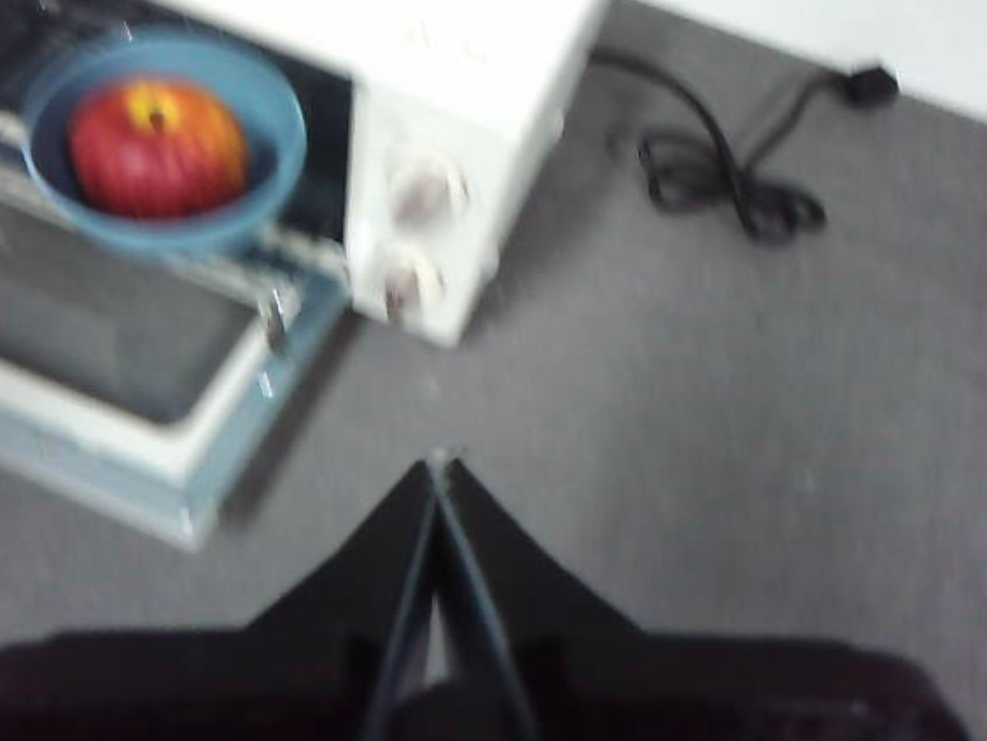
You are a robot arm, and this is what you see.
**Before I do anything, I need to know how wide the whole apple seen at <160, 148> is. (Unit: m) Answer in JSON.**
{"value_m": 0.074}

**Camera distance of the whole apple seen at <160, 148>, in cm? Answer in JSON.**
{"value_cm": 33.2}

